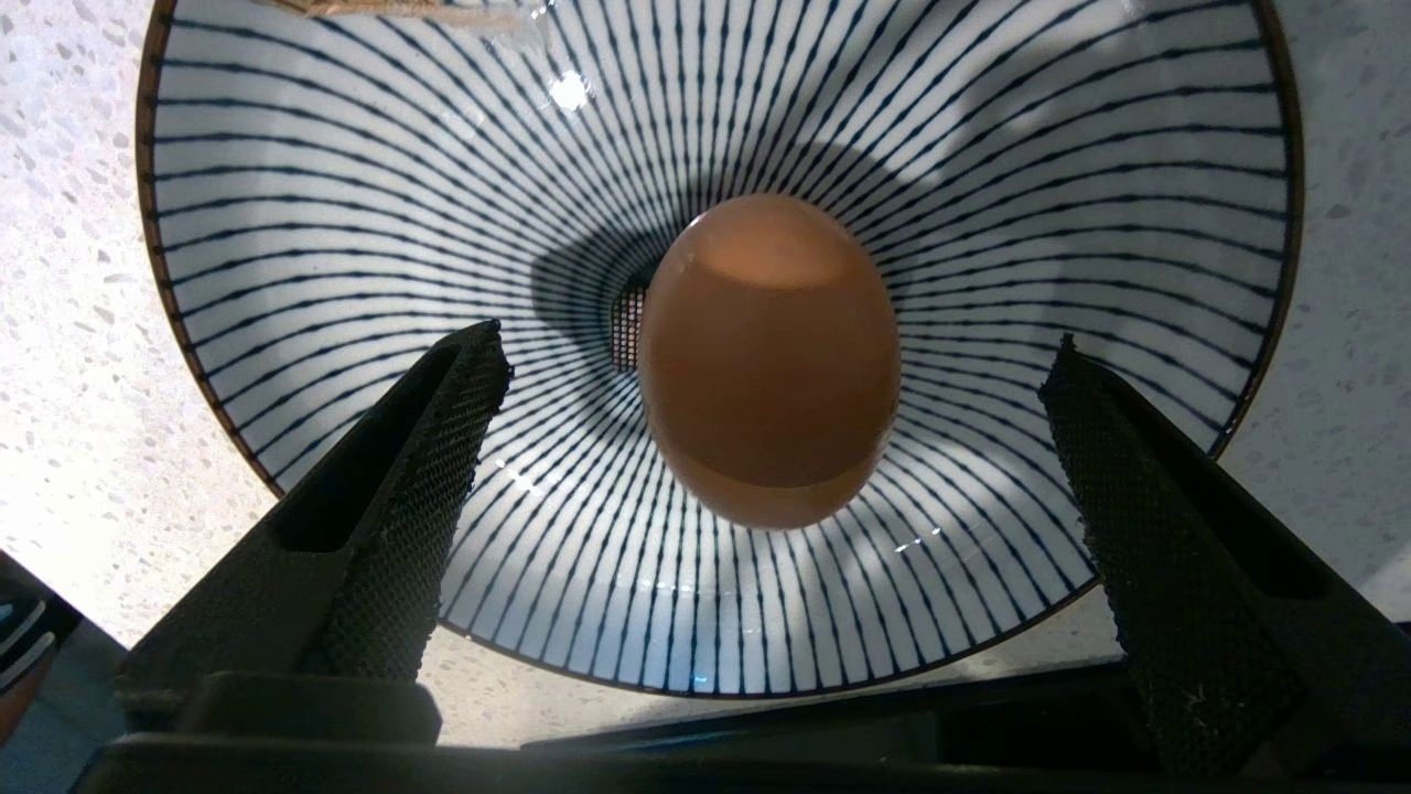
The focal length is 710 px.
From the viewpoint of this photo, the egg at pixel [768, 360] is 10.3 centimetres away.
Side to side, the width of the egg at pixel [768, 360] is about 4.1 centimetres.
